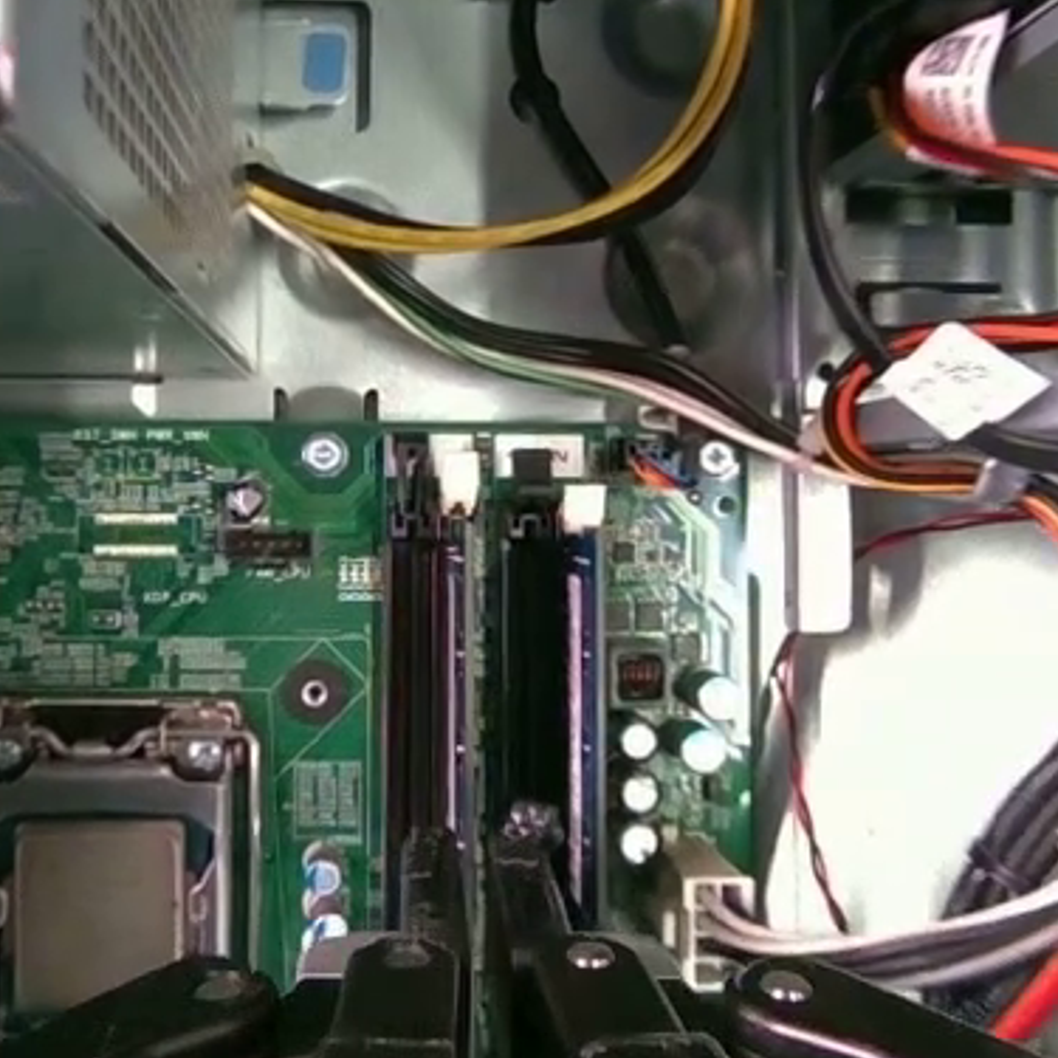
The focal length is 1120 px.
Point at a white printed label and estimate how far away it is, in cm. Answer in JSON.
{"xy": [957, 385], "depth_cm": 13.8}
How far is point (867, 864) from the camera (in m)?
0.220
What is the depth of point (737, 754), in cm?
20.4
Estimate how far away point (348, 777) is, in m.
0.204
